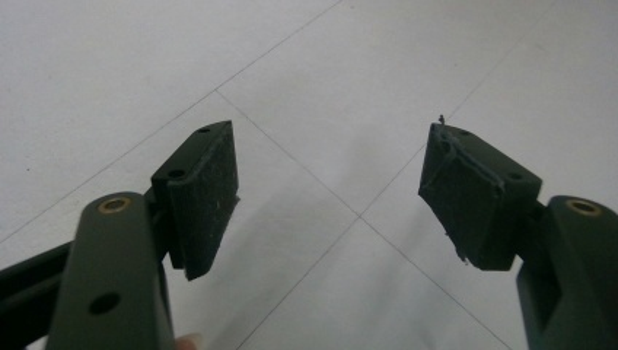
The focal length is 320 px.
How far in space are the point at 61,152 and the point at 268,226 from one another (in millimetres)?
99

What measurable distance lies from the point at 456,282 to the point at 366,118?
3.14 inches

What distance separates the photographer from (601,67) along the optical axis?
0.549 feet

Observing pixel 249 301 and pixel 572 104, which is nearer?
pixel 249 301

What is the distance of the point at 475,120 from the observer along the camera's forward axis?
151mm

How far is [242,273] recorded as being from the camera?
0.12 metres

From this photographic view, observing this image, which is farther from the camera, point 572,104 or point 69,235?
point 572,104

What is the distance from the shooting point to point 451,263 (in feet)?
0.40

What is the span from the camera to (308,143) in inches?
5.69

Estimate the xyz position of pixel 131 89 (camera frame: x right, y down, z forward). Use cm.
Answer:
(-8.7, -4.2, 15.5)

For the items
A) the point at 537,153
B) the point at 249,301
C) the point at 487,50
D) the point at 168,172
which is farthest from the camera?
the point at 487,50

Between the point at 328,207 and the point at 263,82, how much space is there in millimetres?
73

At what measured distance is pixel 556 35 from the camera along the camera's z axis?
17.7cm

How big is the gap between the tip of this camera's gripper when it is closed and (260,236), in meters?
0.04

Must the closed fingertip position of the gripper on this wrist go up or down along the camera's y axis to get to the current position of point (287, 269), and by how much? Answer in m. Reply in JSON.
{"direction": "down", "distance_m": 0.040}

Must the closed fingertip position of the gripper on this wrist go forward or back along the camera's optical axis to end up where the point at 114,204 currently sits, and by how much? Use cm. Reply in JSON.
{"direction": "back", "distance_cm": 3.1}

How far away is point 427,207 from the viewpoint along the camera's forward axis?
13.2cm

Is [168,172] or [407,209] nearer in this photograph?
[168,172]

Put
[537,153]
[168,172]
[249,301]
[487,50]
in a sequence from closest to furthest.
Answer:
1. [168,172]
2. [249,301]
3. [537,153]
4. [487,50]

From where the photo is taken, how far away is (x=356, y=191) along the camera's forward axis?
135mm

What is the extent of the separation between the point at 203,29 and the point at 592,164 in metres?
0.20

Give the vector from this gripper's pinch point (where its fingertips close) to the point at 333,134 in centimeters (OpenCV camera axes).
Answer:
(0.6, -1.4, 3.9)

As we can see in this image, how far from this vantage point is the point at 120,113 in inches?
5.86

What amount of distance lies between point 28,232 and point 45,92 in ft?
0.23

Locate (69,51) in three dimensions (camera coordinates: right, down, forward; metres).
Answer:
(-0.125, -0.065, 0.164)

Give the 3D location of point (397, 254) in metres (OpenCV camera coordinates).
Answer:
(0.035, 0.031, 0.124)

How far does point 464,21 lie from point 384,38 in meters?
0.05
